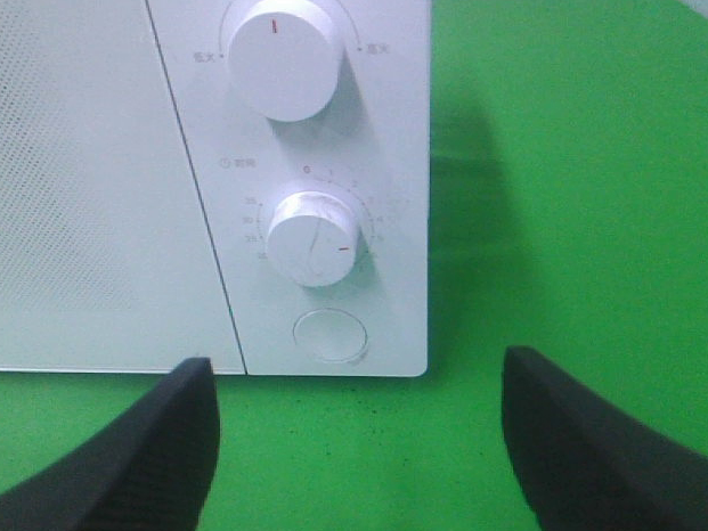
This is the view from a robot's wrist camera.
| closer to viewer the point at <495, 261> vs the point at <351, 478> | the point at <351, 478> |
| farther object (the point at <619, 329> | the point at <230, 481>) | the point at <619, 329> |
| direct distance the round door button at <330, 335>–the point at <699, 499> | 21.7 cm |
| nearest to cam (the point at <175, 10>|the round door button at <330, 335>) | the point at <175, 10> |
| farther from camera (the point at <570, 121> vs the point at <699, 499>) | the point at <570, 121> |
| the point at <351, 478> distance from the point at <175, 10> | 20.9 cm |
